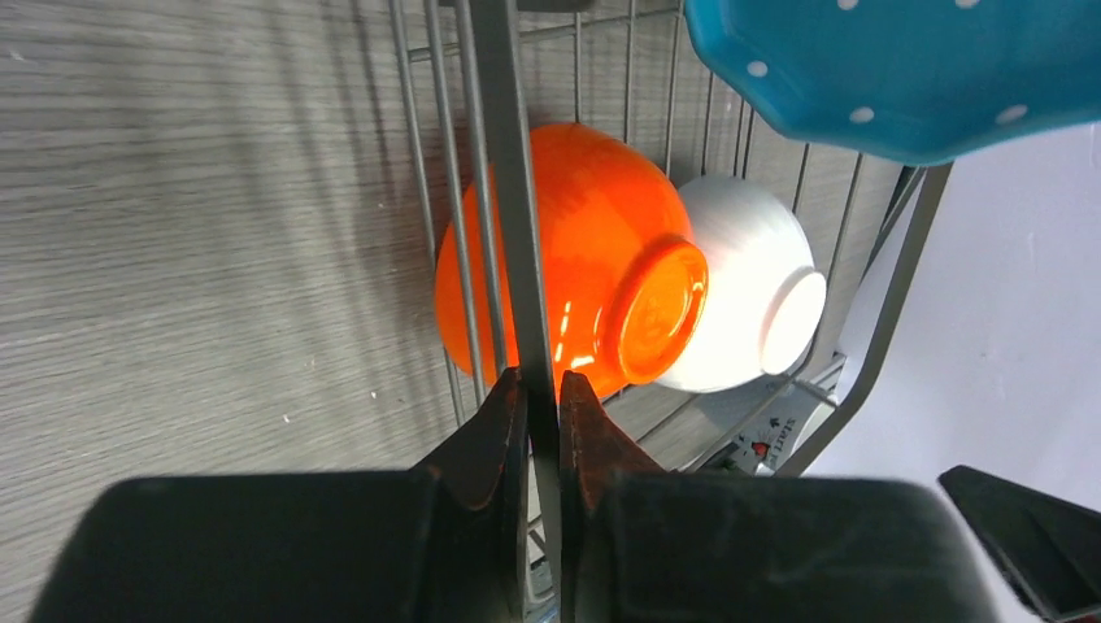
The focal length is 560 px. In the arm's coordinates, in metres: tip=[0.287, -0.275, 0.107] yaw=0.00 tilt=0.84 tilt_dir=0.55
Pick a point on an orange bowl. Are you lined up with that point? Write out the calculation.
Orange bowl: at (610, 195)
Spot straight below the gripper: (372, 281)
Error right in the picture: about 0.055 m
Error up in the picture: about 0.035 m
Picture right, in the arm's axes = (cos(yaw), sin(yaw)) = (cos(0.00), sin(0.00)) = (1.000, 0.000)
Picture up, in the arm's axes = (-sin(yaw), cos(yaw)) = (0.000, 1.000)
Move = error right * picture right + error up * picture up = 0.055 * (1.000, 0.000) + 0.035 * (0.000, 1.000) = (0.055, 0.035) m
Goal = tip + move = (0.287, -0.275) + (0.055, 0.035) = (0.342, -0.240) m
Length of the move = sqrt(0.055^2 + 0.035^2) = 0.065 m
Lined up (within 0.02 m)? 0.065 >= 0.02, so no
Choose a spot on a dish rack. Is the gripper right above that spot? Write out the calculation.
Dish rack: at (507, 195)
Spot straight below the gripper: (372, 281)
Error right in the picture: about -0.019 m, ignoring height (the point only appears right of the landing spot because of the viewpoint)
Error up in the picture: about 0.056 m
Picture right, in the arm's axes = (cos(yaw), sin(yaw)) = (cos(0.00), sin(0.00)) = (1.000, 0.000)
Picture up, in the arm's axes = (-sin(yaw), cos(yaw)) = (0.000, 1.000)
Move = error right * picture right + error up * picture up = -0.019 * (1.000, 0.000) + 0.056 * (0.000, 1.000) = (-0.019, 0.056) m
Goal = tip + move = (0.287, -0.275) + (-0.019, 0.056) = (0.268, -0.219) m
Length of the move = sqrt((-0.019)^2 + 0.056^2) = 0.059 m
Lined up (within 0.02 m)? 0.059 >= 0.02, so no
